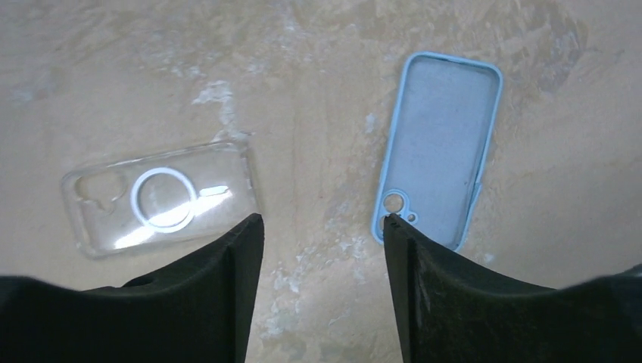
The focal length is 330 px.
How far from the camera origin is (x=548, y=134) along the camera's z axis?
25.9 centimetres

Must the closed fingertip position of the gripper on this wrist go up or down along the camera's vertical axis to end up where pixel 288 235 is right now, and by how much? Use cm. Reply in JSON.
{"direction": "down", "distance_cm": 2.5}

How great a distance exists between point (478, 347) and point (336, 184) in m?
0.210

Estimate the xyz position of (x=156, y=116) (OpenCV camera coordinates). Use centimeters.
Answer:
(-13.8, -5.7, 26.3)

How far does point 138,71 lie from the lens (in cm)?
25.9

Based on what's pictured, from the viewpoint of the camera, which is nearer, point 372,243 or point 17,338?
point 17,338

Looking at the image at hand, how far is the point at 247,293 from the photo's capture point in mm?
115

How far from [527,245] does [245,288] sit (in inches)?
9.85

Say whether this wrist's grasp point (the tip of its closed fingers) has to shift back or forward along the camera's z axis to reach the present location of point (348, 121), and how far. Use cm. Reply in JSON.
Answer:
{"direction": "forward", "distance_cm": 11.1}

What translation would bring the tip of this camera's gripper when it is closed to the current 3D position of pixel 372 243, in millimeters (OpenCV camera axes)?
(39, 32, 123)

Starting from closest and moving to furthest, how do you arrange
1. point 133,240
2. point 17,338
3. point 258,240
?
1. point 17,338
2. point 258,240
3. point 133,240

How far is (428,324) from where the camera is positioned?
85mm

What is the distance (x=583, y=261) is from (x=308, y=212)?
0.233 meters

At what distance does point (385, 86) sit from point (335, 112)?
0.044m

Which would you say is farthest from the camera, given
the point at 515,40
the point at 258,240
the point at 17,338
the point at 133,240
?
the point at 133,240

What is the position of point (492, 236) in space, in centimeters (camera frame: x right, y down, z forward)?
(13.6, 4.1, 27.0)

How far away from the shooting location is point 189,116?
263 mm

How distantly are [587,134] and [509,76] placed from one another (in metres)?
0.079

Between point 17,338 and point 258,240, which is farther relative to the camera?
point 258,240

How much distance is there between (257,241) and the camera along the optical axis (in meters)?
0.134

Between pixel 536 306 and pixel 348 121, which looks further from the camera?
pixel 348 121

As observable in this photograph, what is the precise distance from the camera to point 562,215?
26.7 cm

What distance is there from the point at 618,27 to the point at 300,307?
33.4 cm

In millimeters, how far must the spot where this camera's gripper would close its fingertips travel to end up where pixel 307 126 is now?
130

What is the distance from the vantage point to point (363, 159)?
264 millimetres

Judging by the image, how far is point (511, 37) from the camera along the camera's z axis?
0.823 ft

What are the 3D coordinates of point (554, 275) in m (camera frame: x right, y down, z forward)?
(0.191, 0.075, 0.273)
